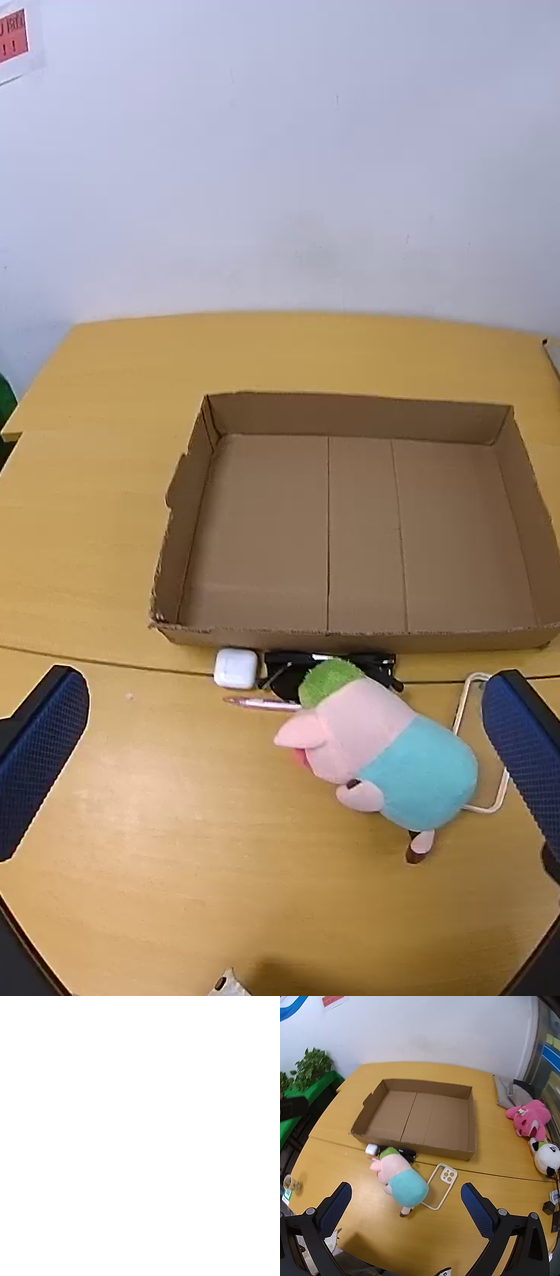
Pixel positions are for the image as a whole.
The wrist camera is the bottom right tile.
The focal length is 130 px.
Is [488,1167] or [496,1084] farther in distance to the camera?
[496,1084]

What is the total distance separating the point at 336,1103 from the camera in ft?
2.200

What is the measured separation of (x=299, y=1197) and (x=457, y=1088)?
892 mm

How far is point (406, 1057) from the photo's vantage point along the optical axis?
88.7cm

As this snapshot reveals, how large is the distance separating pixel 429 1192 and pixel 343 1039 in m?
1.245

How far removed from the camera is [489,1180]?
15.61 inches

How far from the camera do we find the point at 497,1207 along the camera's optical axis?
1.106 feet

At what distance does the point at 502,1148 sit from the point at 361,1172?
55.5 cm

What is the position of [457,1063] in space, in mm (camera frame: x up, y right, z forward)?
(534, 288, 849)

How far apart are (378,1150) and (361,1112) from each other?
17.5 cm

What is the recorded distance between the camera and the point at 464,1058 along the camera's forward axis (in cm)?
79.8

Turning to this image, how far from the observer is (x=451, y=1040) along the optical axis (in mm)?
708

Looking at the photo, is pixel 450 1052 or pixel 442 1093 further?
pixel 450 1052

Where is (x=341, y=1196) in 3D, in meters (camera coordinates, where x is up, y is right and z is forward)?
(-0.044, -0.058, 0.078)

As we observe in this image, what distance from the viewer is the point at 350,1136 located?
0.521m

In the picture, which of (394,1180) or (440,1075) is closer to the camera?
(394,1180)

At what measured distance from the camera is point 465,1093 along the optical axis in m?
0.593
